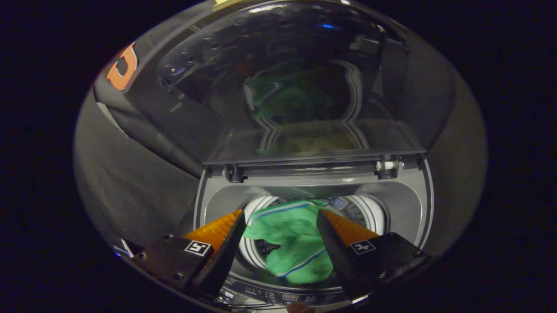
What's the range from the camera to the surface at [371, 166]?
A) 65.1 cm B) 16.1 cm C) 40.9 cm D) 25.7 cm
B) 16.1 cm
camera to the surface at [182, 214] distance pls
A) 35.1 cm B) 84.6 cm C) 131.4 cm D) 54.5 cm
B) 84.6 cm
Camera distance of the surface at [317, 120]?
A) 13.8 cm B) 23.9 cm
A) 13.8 cm
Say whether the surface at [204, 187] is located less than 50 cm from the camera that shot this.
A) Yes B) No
A) Yes
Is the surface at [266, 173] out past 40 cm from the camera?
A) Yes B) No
B) No
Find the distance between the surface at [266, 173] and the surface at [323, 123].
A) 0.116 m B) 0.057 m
A) 0.116 m
